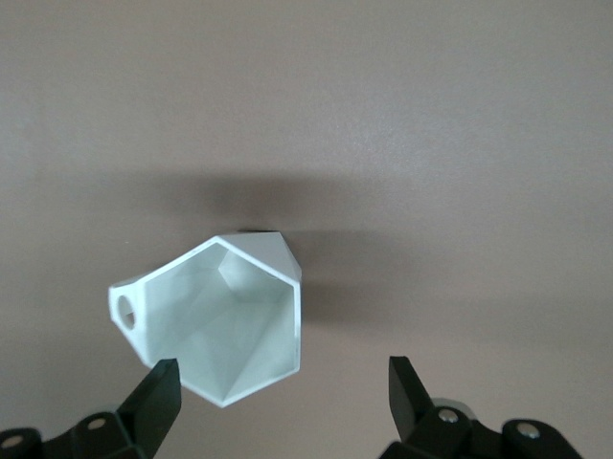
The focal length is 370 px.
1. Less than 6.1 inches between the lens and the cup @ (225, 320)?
nope
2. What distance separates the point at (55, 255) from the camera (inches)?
11.3 inches
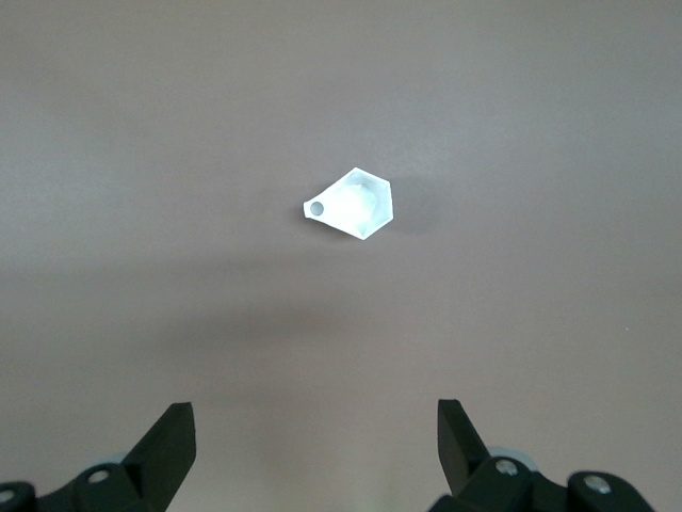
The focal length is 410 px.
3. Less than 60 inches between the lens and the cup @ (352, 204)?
yep
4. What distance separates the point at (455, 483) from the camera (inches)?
5.2 inches
